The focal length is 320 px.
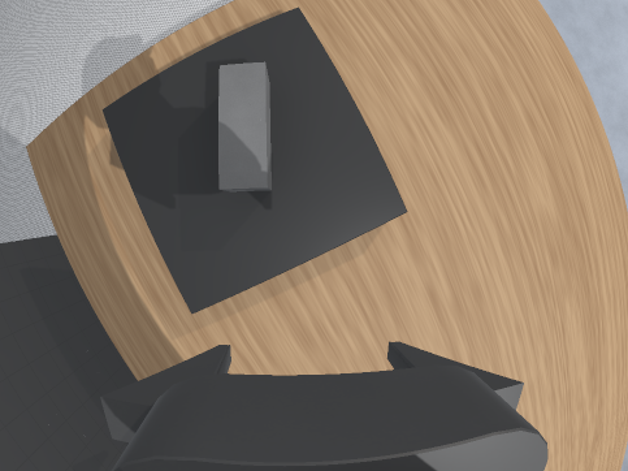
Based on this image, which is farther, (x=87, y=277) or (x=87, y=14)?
(x=87, y=14)

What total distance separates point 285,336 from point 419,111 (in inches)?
9.23

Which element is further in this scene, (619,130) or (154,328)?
(619,130)

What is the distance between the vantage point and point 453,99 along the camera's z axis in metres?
0.268

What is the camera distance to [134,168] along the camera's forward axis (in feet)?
0.737

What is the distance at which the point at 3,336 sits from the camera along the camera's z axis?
339 mm

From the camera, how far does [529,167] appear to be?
28.0 centimetres

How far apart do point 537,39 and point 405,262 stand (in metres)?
0.308

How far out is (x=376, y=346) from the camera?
0.286 metres

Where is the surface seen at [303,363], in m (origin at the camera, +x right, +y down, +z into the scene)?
(-0.008, 0.118, 0.283)

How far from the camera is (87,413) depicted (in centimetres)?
44.1

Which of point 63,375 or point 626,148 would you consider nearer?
point 626,148

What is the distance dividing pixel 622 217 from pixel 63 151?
669mm

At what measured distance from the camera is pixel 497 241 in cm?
28.4

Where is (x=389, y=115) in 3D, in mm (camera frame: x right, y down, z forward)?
(67, -105, 266)

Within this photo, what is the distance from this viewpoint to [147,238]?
264 mm

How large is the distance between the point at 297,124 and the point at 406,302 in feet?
0.591
